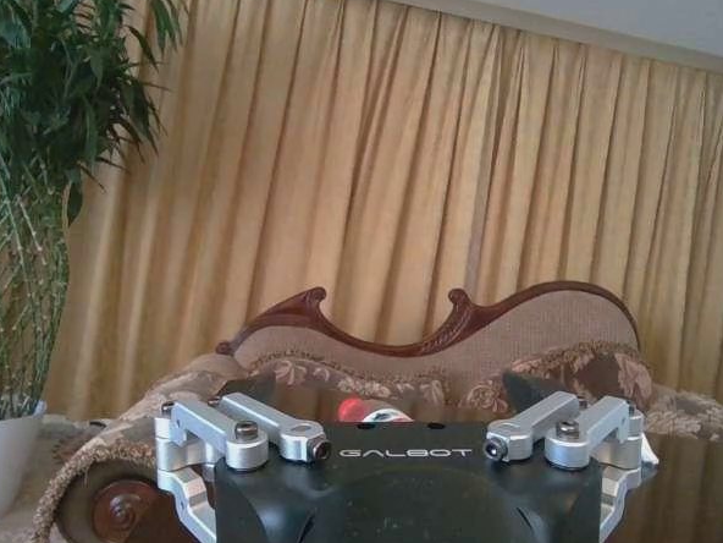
From the viewpoint of this photo, the spot at pixel (722, 82) is 2.63 meters away.
Measured from the camera, the spot at pixel (647, 190) is 2.59 meters away.
The camera's distance to the spot at pixel (467, 129) comes out to 2.45 meters.
Along the camera's viewing axis, the spot at pixel (180, 45) is 2.30 meters out.
In this image, the depth of the spot at pixel (501, 71) is roughly 2.48 meters.
The range from the camera to the spot at pixel (302, 190) is 2.39 meters.
The camera's distance to the spot at pixel (115, 277) comes out to 2.29 meters.
